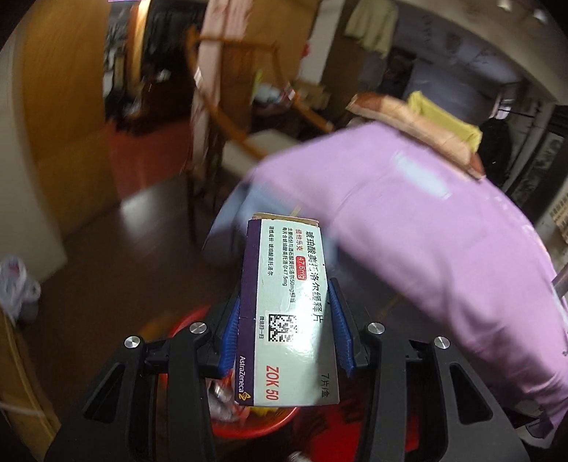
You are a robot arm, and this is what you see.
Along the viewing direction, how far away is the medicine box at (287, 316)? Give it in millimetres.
96 mm
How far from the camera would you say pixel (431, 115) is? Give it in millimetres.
1099 mm
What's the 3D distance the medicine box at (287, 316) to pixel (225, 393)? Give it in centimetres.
26.3 cm
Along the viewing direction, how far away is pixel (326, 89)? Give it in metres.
2.199 m
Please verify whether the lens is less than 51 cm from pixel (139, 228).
No
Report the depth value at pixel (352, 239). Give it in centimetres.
20.9 cm
